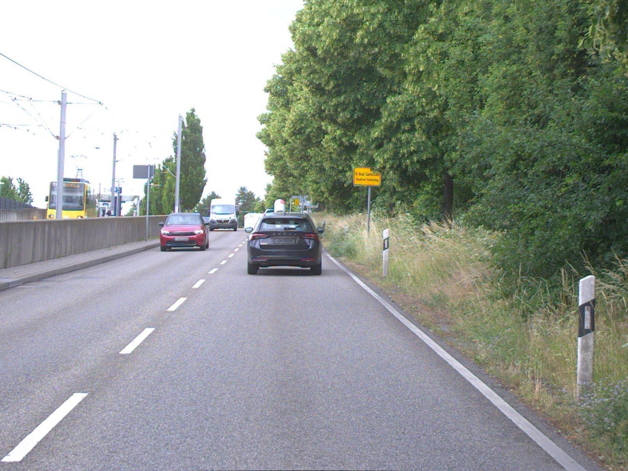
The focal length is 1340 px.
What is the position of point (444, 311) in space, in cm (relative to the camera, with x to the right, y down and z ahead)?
(205, 118, 2104)

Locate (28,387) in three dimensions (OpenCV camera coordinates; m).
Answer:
(-2.48, 1.31, 11.67)

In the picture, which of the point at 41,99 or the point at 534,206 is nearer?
the point at 534,206

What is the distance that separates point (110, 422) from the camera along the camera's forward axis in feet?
31.8

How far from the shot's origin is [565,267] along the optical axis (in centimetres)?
1769

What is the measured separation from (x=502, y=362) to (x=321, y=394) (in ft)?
9.72

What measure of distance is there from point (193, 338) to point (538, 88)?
5.74 meters

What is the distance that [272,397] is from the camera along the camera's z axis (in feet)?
36.7

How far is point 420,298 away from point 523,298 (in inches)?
308

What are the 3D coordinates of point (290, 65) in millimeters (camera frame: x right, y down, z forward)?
(-1213, -8648, 68959)

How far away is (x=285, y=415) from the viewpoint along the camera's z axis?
1017 cm

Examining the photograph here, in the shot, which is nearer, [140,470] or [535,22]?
[140,470]

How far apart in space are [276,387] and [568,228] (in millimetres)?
5557

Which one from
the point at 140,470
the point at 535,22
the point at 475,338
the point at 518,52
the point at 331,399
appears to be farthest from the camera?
the point at 518,52

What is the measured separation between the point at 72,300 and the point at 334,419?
43.4ft

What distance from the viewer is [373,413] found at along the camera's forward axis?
411 inches

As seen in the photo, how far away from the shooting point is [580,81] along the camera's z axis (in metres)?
17.2

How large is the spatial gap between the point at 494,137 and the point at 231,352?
14.7 ft

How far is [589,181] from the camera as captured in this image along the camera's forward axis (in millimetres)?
15553

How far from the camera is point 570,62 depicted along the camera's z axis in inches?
674

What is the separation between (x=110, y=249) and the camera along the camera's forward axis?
44093 millimetres

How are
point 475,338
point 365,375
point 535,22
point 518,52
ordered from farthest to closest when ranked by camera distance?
point 518,52 > point 535,22 > point 475,338 > point 365,375

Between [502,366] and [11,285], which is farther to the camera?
[11,285]
